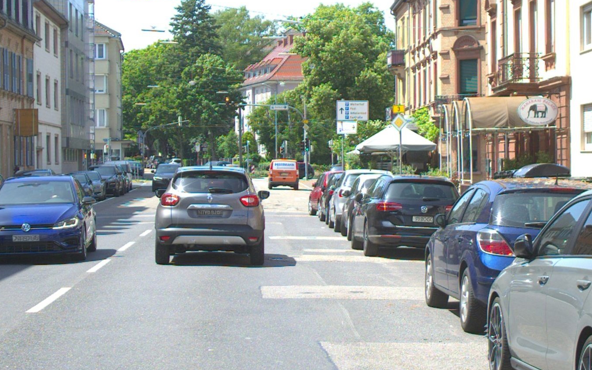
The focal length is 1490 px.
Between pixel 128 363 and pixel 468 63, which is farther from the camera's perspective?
pixel 468 63

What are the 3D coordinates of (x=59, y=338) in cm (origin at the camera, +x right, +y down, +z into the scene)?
(-218, 140, 1368)

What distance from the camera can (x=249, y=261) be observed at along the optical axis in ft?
83.3

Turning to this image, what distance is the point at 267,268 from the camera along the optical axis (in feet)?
76.3

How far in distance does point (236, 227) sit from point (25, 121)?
4732 cm

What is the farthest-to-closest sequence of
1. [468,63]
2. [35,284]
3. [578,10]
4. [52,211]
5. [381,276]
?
1. [468,63]
2. [578,10]
3. [52,211]
4. [381,276]
5. [35,284]

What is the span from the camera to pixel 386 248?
26035 mm

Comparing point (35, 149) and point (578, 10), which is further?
point (35, 149)

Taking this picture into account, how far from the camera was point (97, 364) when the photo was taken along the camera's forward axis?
1185 centimetres

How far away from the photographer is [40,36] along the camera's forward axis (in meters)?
71.7

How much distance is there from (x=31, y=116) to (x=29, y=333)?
5608cm

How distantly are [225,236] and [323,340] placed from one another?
30.2ft

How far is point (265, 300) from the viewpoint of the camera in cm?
1799

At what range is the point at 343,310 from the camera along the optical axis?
16.7 meters

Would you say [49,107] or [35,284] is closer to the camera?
[35,284]

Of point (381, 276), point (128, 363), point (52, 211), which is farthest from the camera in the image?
point (52, 211)

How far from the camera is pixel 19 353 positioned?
12280 millimetres

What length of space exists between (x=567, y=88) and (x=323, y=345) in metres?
32.6

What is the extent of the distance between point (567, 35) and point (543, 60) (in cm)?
392

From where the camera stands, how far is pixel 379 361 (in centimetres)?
1234

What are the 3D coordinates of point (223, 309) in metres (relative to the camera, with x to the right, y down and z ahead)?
(-0.81, 1.38, 16.65)

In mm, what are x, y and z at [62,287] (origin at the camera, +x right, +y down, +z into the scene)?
(-3011, 1319, 19212)

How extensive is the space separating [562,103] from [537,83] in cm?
266
